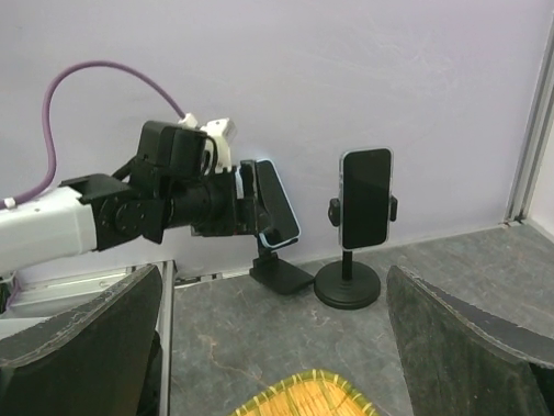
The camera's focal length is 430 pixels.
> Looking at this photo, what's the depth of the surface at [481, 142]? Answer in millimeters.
About 824 mm.
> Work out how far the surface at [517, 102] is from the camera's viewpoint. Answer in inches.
About 31.3 in.
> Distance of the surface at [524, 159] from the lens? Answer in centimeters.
About 84.4 cm.
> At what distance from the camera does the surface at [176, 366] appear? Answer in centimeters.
About 61.5 cm.
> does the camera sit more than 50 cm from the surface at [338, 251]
Yes.
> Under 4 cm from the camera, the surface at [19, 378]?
No.
